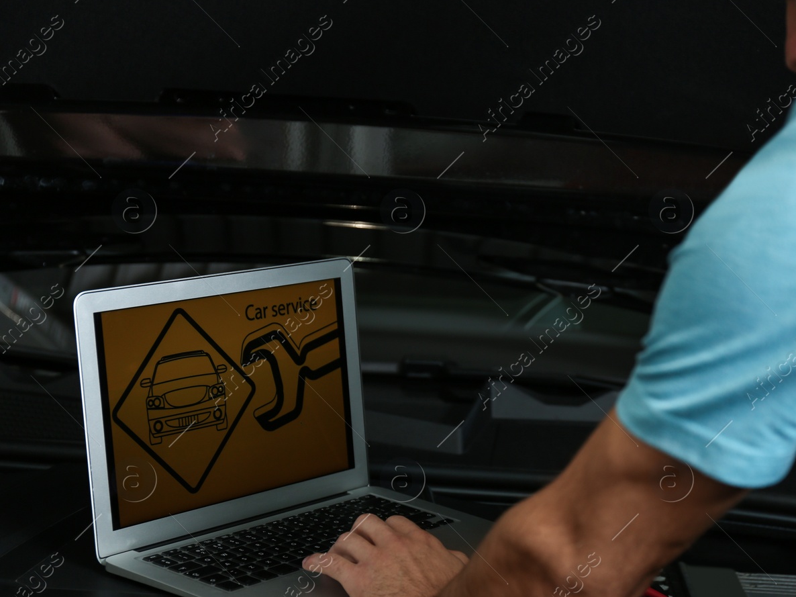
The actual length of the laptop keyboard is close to 0.3 meters.
